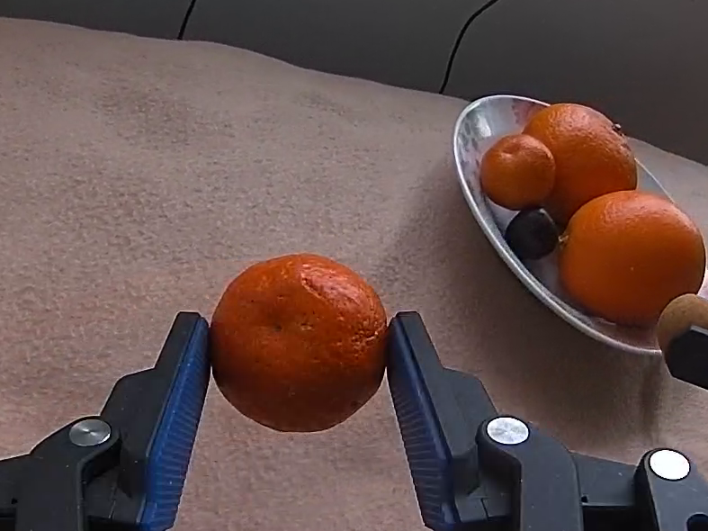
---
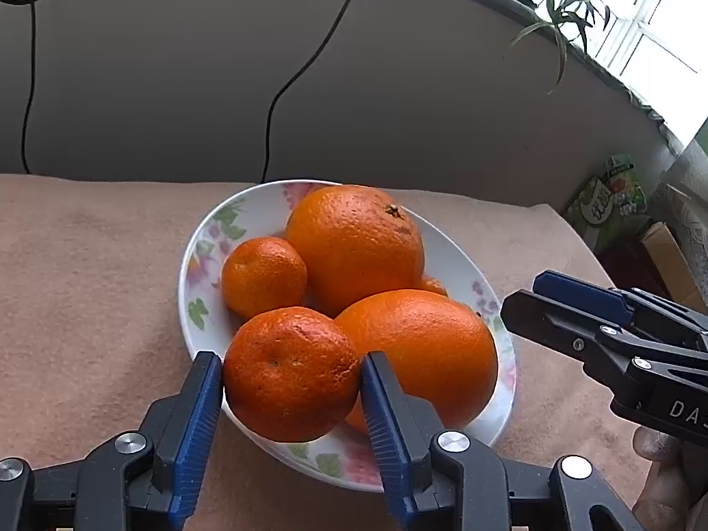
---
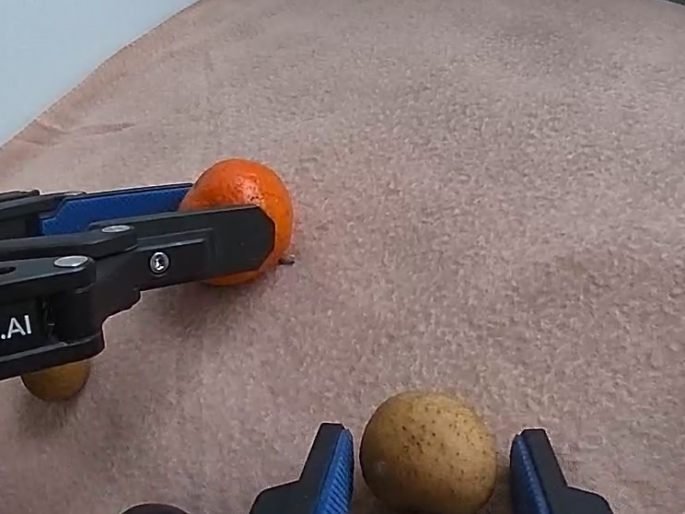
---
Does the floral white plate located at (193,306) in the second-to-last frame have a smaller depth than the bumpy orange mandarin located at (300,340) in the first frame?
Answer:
No.
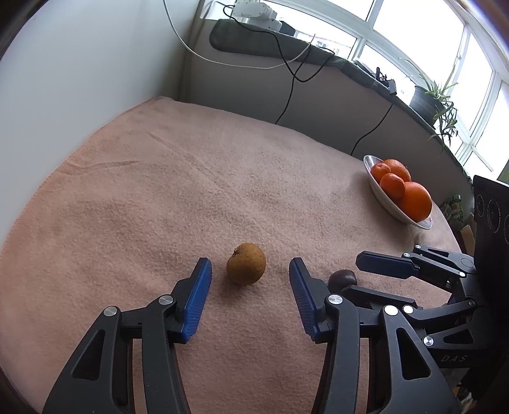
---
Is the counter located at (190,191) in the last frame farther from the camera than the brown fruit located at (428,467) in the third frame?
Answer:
Yes.
